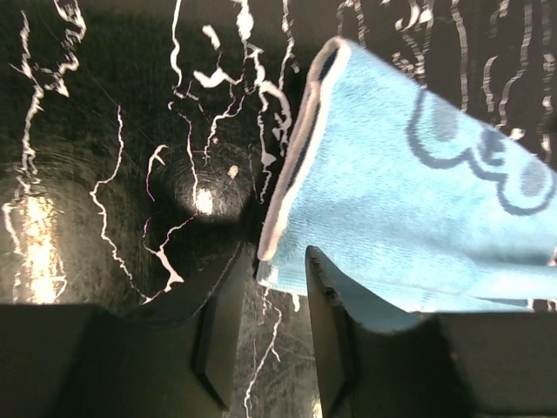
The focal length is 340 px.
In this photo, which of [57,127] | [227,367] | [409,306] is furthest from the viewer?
[409,306]

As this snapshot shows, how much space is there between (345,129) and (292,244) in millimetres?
66

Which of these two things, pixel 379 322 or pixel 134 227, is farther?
pixel 134 227

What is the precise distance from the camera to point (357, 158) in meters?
0.183

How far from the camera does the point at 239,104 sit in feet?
0.585

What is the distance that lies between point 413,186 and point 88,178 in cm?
17.5

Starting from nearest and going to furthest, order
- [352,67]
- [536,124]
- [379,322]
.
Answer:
1. [379,322]
2. [352,67]
3. [536,124]

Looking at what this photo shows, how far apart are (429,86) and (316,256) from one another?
6.60 inches

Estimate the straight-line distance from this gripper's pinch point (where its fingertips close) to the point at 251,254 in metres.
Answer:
0.042

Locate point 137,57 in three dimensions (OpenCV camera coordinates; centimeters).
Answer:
(-6.6, -7.2, 15.7)

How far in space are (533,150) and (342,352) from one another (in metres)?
0.299

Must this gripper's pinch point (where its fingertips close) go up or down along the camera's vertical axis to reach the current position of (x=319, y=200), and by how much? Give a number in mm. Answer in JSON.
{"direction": "up", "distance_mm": 25}

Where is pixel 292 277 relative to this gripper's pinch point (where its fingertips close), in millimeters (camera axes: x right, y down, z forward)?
(9, 16, 34)

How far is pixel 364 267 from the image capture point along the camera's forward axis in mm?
187

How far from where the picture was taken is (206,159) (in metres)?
0.174

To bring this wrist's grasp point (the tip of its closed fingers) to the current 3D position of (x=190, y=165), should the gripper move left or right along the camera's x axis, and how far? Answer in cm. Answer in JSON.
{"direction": "left", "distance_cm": 4.3}

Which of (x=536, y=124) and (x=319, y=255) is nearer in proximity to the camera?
(x=319, y=255)

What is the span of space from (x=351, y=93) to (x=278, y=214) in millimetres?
71

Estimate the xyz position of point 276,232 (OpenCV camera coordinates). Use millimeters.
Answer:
(-2, 10, 173)

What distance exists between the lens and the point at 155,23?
158mm

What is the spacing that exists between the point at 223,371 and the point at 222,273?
1.22 inches

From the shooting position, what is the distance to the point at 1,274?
0.471 feet

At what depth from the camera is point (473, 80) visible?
0.246m

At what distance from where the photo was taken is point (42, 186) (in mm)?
146

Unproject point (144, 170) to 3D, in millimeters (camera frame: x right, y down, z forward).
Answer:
(-65, -20, 163)

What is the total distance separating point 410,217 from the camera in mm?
205

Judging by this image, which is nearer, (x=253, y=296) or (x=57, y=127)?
(x=57, y=127)
